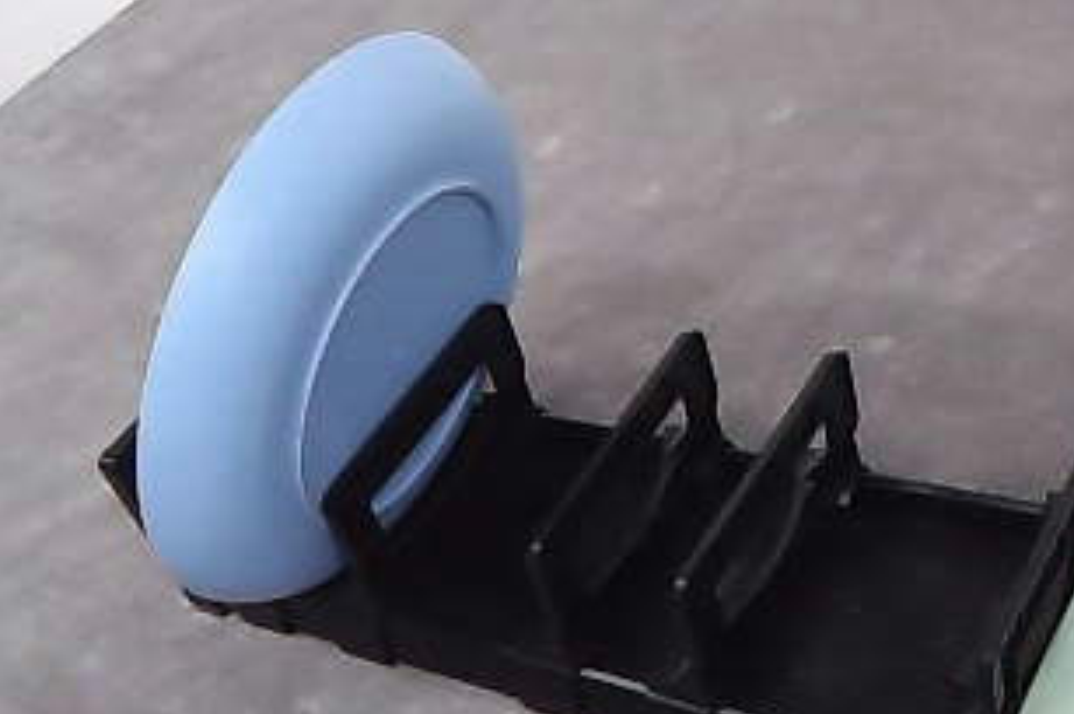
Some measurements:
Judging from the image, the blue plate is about 18 centimetres long.
